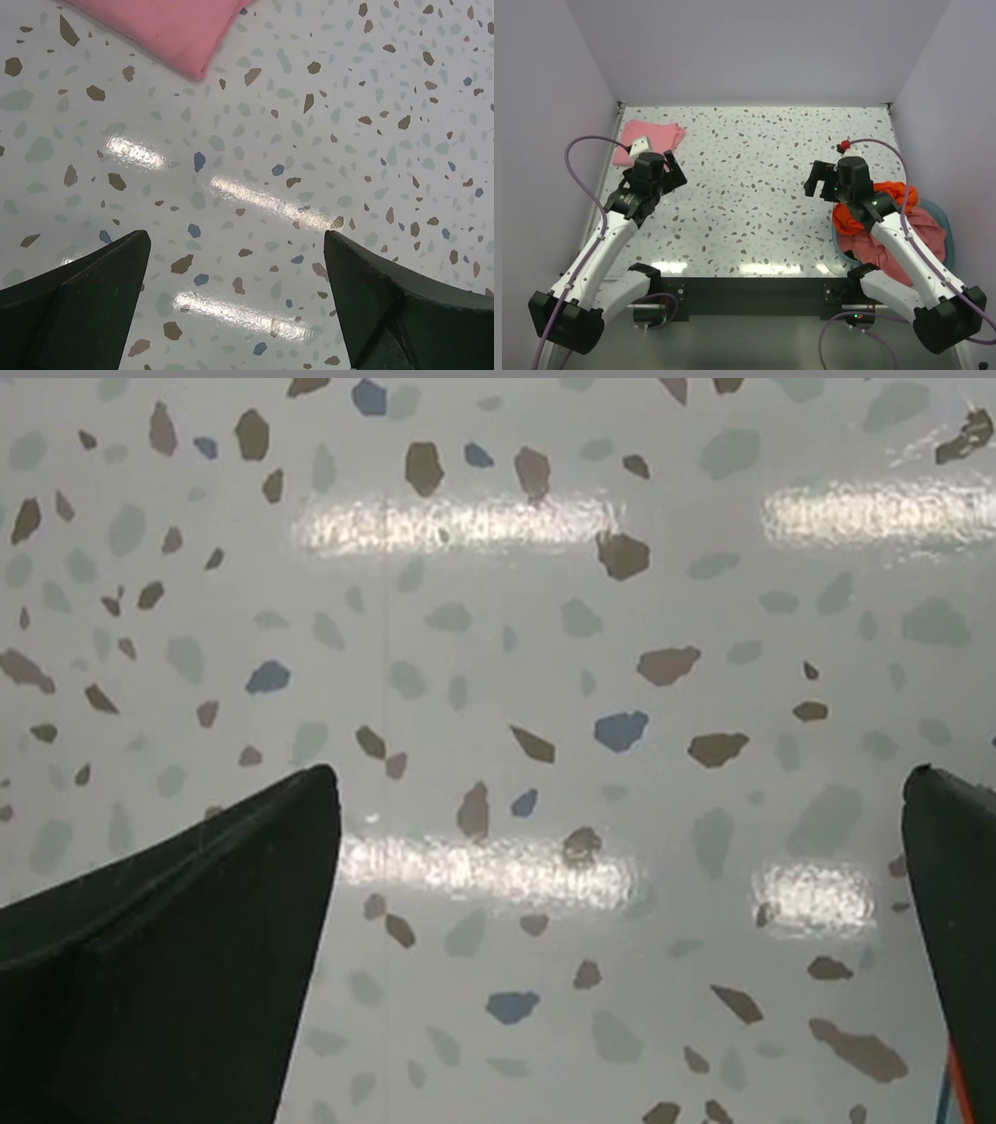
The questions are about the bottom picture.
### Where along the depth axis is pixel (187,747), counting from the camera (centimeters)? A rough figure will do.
Somewhere near 39 centimeters.

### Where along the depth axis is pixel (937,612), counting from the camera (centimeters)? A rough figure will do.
Somewhere near 27 centimeters.

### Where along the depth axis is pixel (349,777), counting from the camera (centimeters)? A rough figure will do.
Somewhere near 36 centimeters.

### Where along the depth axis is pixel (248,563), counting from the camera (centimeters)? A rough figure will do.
Somewhere near 37 centimeters.

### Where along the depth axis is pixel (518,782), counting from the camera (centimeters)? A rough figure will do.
Somewhere near 33 centimeters.

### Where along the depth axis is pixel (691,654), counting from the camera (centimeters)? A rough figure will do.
Somewhere near 30 centimeters.

